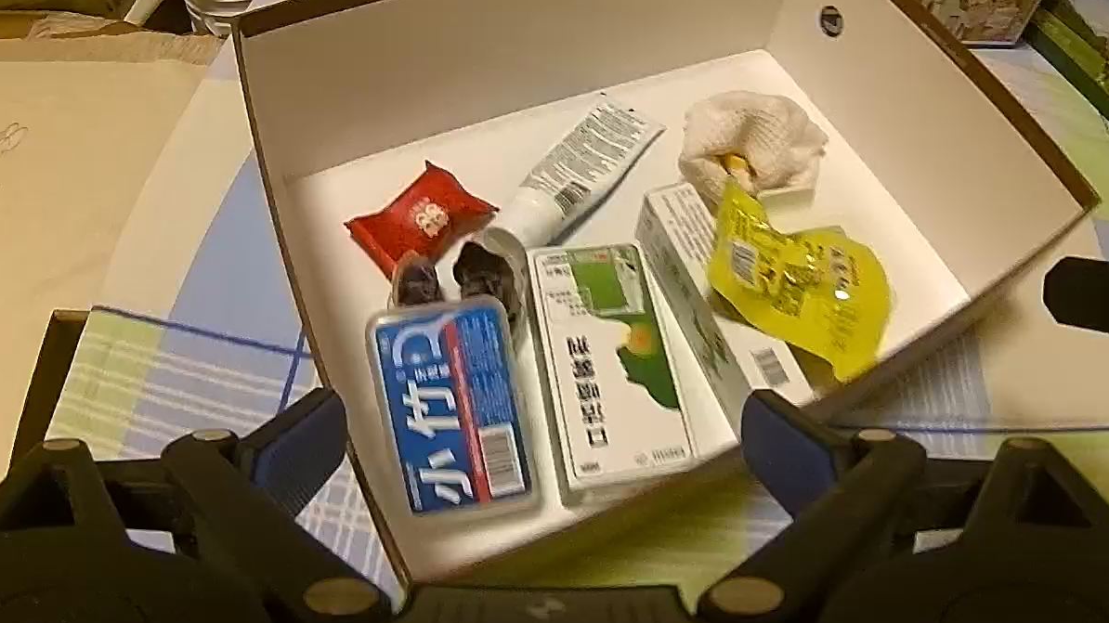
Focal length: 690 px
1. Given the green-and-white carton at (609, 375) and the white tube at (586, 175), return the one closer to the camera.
the green-and-white carton
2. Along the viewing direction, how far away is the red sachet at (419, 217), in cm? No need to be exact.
about 33 centimetres
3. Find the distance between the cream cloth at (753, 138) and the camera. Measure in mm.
about 350 millimetres
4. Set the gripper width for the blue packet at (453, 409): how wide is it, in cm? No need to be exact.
about 5 centimetres
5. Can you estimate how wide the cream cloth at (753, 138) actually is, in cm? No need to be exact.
about 6 centimetres
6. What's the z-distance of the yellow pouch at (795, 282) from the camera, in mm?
about 302 millimetres
